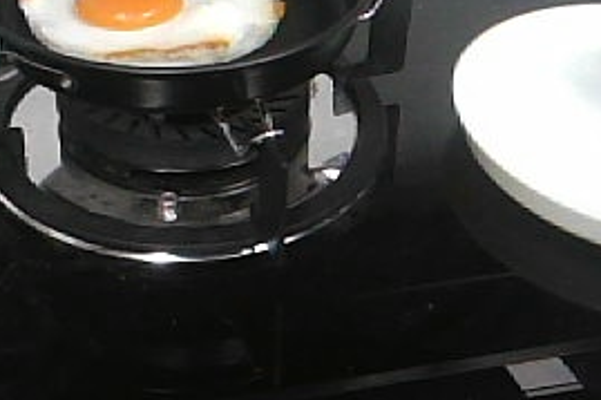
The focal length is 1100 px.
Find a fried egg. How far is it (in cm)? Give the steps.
Location: (139, 5)
Opposite edges: (18, 1), (282, 11)
Apparent size = √((282 - 18)² + (11 - 1)²) = 264 px
True size ≈ 10.6 cm
Depth = focal length × true size / apparent size = 1100 × 10.6 / 264 = 44.2 cm
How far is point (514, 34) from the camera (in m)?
0.536
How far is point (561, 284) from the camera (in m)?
0.426
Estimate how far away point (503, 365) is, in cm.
39.2
